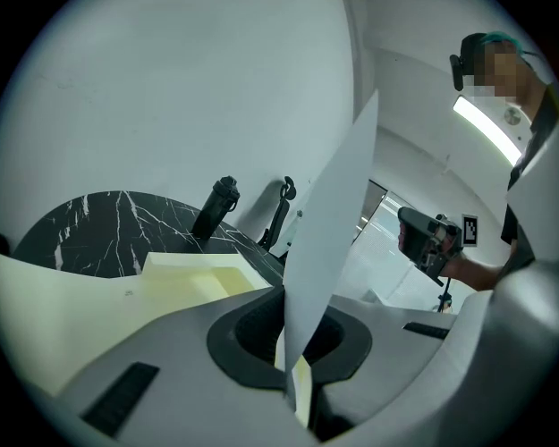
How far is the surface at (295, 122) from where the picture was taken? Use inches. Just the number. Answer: 34.6
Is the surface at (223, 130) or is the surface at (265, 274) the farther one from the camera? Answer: surface at (223, 130)
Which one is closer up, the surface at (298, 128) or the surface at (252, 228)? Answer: surface at (298, 128)
